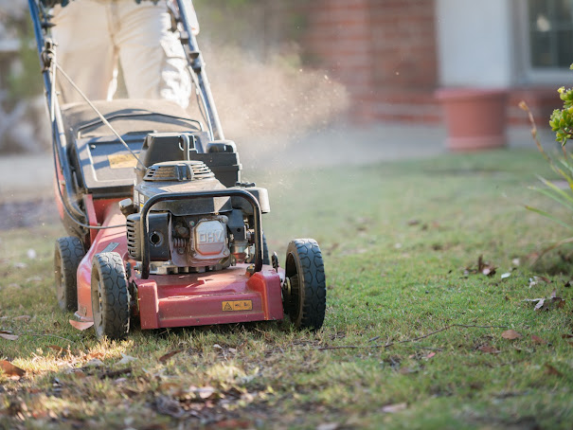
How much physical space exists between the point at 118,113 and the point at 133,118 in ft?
0.27

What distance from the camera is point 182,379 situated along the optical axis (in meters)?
5.87

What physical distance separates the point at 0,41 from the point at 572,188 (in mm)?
19765

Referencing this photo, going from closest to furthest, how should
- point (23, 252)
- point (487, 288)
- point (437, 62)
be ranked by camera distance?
point (487, 288), point (23, 252), point (437, 62)

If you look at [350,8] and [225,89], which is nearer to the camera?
[225,89]

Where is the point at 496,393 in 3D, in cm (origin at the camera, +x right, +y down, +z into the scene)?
(66, 56, 535)

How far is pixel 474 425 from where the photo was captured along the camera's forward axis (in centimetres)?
478

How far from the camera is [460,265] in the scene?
9502 millimetres

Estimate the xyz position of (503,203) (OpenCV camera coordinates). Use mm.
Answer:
(1683, -92, 13238)

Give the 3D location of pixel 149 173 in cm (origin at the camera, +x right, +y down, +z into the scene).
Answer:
(-59, -18, 736)

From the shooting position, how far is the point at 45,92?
9.11 metres

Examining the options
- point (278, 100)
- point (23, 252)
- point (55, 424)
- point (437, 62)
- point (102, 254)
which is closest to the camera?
point (55, 424)

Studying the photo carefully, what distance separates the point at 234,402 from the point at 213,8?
69.5 feet

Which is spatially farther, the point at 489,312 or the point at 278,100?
the point at 278,100

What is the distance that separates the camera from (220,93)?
1934 cm

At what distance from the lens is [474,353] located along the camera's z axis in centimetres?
627

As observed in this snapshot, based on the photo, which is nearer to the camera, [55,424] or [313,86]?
[55,424]

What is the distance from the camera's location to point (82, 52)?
33.8ft

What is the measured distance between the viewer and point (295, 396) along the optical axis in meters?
5.51

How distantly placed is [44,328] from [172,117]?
183cm

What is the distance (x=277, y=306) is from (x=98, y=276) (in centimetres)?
73

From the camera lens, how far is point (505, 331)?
6.82 meters

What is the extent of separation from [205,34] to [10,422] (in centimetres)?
2042
